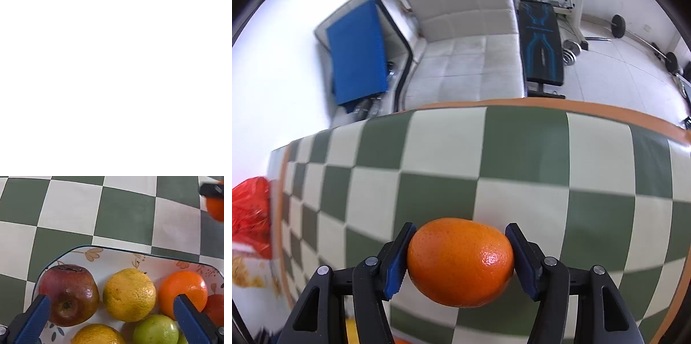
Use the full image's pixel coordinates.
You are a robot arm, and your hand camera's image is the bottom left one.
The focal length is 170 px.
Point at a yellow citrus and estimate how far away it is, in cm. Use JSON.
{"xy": [129, 294], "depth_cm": 15.4}
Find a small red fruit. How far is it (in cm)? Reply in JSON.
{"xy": [221, 309], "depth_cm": 15.9}
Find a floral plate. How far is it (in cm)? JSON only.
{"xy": [79, 254], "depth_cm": 19.0}
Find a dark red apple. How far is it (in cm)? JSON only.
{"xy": [69, 295], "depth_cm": 14.1}
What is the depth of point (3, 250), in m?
0.20
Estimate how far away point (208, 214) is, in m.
0.24
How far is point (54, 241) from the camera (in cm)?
21.3
